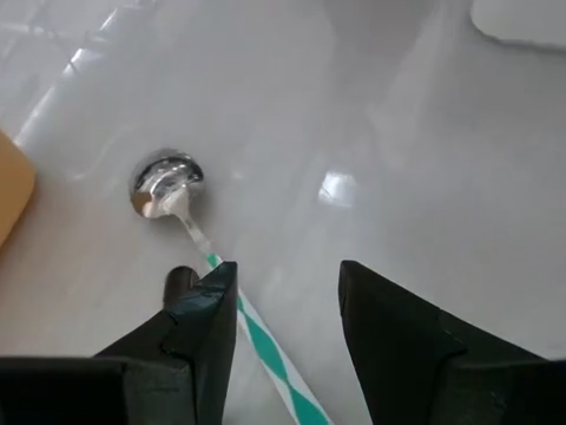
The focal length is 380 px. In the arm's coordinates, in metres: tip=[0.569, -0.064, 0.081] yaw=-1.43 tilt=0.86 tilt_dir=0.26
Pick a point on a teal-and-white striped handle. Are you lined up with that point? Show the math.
Teal-and-white striped handle: at (268, 350)
Going straight down, the gripper lands at: (296, 339)
Gap right in the image ≈ -0.014 m
Gap up in the image ≈ -0.005 m
Image right, in the arm's axes = (cos(yaw), sin(yaw)) = (cos(-1.43), sin(-1.43)) = (0.140, -0.990)
Image up, in the arm's axes = (-sin(yaw), cos(yaw)) = (0.990, 0.140)
Move = gap right * image right + gap up * image up = -0.014 * (0.140, -0.990) + (-0.005) * (0.990, 0.140) = (-0.007, 0.013) m
New position = tip + move = (0.569, -0.064) + (-0.007, 0.013) = (0.562, -0.051) m
Distance to move = sqrt((-0.007)^2 + 0.013^2) = 0.015 m
Lined up (within 0.02 m)? 0.015 < 0.02, so yes
